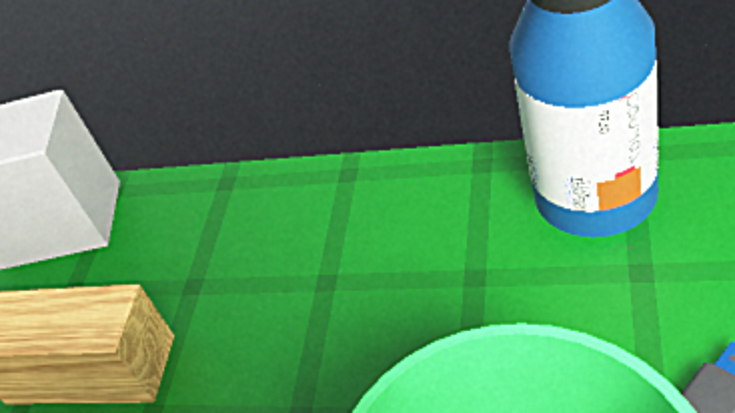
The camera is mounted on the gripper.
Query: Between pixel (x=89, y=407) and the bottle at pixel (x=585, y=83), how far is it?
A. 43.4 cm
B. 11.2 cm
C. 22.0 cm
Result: C.
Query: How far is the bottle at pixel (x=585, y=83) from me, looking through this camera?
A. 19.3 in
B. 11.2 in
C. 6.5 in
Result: B.
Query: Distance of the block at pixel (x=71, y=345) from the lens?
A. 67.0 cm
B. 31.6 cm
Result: B.
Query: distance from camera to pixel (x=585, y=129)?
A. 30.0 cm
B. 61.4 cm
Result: A.
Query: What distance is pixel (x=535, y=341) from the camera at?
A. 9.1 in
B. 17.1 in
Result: A.
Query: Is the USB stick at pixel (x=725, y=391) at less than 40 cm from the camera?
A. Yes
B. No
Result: A.
